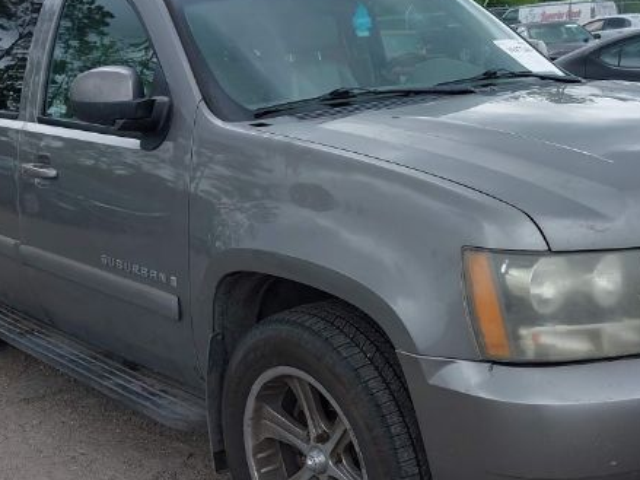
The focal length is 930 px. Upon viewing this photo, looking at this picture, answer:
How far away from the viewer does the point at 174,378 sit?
3.30 m

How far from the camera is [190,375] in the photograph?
317cm

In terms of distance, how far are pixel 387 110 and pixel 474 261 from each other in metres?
0.94

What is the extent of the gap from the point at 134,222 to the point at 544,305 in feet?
5.15

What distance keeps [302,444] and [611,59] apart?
307 inches

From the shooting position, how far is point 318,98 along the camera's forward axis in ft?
10.1

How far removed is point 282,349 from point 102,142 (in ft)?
3.89

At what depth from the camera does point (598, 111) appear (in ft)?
9.43

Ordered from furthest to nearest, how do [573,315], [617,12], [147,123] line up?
1. [617,12]
2. [147,123]
3. [573,315]

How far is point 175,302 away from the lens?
3056 mm

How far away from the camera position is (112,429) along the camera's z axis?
4.19m

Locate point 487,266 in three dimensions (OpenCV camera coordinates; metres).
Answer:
(0.39, 0.06, 2.13)

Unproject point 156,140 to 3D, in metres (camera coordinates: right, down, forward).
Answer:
(-0.53, -0.32, 3.06)

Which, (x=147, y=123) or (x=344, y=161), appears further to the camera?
(x=147, y=123)

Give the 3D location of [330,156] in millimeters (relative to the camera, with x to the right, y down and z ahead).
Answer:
(29, -225, 2512)

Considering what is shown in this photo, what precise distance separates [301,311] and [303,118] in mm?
647

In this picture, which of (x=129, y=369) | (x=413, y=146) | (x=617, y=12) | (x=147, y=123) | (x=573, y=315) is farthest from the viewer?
(x=617, y=12)

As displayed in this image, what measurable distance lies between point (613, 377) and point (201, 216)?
135 centimetres

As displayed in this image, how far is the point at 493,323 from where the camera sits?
212 cm

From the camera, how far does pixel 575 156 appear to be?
2.39 meters

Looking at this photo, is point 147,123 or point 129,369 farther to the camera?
point 129,369

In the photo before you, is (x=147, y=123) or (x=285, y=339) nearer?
(x=285, y=339)

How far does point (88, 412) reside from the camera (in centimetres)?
441
